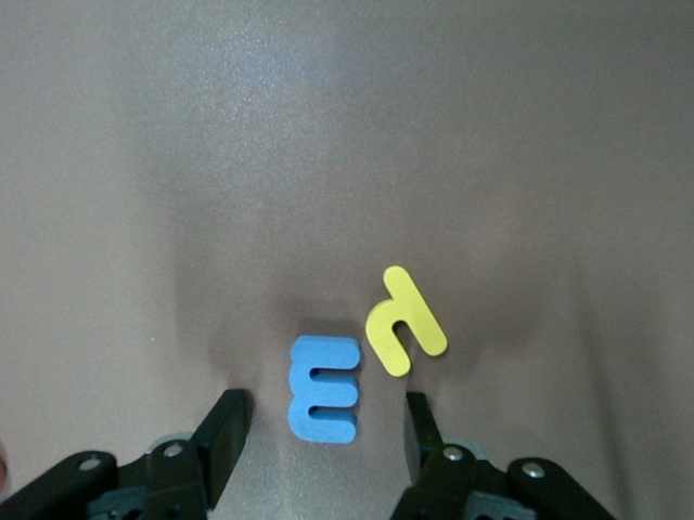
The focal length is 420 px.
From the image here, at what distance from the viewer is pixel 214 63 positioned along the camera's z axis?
13.9cm

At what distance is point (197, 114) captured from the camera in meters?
0.141

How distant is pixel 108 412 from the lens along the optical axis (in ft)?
0.506

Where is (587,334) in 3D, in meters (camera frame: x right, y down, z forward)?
(0.083, 0.024, 0.146)

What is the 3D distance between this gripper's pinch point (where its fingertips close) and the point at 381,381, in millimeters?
33

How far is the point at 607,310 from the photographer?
0.144 meters

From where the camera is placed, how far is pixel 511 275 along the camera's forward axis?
14.4cm

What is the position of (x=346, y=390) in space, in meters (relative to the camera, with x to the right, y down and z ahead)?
(-0.001, 0.043, 0.144)

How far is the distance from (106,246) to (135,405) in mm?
59

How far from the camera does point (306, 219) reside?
144 millimetres

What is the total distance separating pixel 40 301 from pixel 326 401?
0.358 ft

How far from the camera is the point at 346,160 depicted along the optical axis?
142mm

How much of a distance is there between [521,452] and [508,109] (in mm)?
120

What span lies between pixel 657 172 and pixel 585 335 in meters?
0.059

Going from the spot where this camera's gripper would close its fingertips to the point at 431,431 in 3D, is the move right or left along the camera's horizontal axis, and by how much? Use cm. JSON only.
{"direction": "right", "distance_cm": 3.5}

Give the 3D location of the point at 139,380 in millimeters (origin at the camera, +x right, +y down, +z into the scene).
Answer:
(-77, 42, 153)

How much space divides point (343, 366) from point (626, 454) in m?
0.108

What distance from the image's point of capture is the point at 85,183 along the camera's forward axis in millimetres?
145

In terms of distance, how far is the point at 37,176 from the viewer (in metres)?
0.145

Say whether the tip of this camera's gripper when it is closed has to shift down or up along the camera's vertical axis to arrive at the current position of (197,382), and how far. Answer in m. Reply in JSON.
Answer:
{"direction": "up", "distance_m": 0.019}

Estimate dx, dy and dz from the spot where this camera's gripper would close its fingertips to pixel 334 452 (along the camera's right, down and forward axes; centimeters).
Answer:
(0.5, 0.7, -1.1)

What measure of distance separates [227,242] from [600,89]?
13.4 cm
